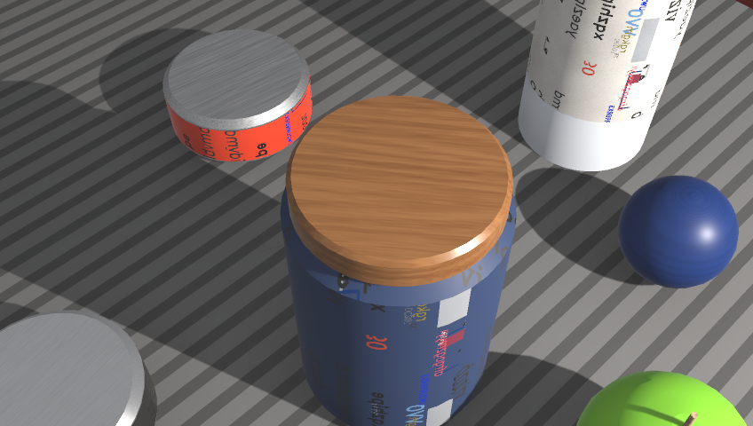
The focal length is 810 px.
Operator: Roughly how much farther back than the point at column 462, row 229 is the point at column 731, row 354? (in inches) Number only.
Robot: 4.8
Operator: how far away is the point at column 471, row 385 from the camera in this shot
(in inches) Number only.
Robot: 14.2
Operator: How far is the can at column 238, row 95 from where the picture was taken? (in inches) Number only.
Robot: 18.1
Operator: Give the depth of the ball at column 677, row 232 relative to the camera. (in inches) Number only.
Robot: 15.0
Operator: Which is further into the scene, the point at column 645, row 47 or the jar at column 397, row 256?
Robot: point at column 645, row 47
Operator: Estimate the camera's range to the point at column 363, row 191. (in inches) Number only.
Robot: 11.2
